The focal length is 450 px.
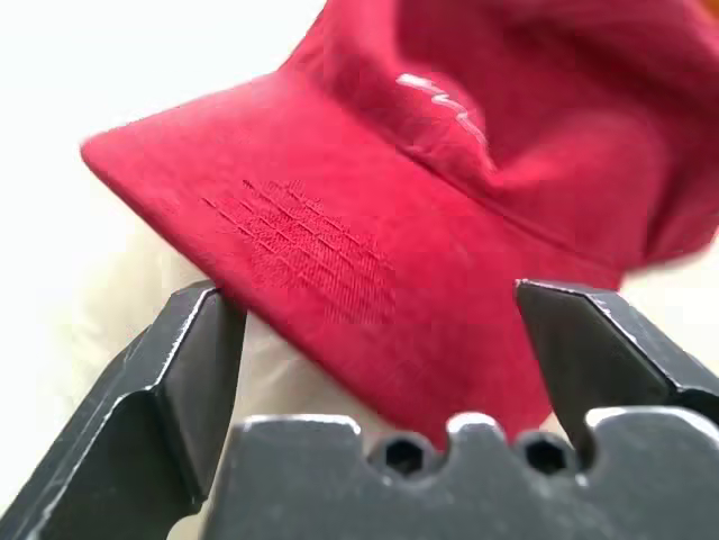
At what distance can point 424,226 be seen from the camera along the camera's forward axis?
0.119 meters

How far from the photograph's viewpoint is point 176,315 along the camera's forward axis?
7.3 cm

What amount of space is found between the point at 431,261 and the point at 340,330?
0.032 metres

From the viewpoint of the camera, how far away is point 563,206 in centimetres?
13.8

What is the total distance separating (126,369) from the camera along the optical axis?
0.205ft

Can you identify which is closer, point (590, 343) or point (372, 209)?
point (590, 343)

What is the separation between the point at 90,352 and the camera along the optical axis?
0.398ft

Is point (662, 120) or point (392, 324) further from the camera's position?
point (662, 120)

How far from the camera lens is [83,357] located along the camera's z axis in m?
0.120

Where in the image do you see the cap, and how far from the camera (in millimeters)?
[371, 224], 113 millimeters

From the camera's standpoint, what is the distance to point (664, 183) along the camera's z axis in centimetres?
15.6

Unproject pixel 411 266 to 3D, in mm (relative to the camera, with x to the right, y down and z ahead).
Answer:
(14, -1, 110)

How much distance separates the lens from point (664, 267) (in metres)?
0.165

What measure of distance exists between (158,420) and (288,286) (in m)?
0.041

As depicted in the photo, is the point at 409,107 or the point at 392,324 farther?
the point at 409,107

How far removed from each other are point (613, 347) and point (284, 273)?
0.064m

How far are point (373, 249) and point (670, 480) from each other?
73 mm

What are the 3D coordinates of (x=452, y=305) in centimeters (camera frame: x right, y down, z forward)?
(2.4, 0.9, 10.8)
